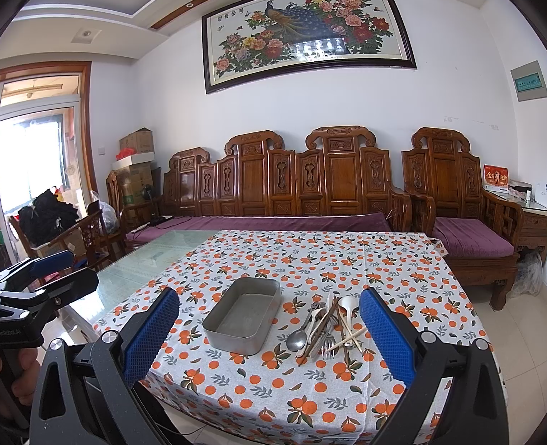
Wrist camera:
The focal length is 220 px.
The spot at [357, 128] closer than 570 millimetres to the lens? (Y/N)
N
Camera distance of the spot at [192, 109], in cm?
185.5 centimetres
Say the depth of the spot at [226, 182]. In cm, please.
185.8 centimetres
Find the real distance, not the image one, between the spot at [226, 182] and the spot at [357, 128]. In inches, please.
45.7 inches
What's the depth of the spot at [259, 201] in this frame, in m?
1.756 metres
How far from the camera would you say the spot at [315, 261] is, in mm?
722 millimetres
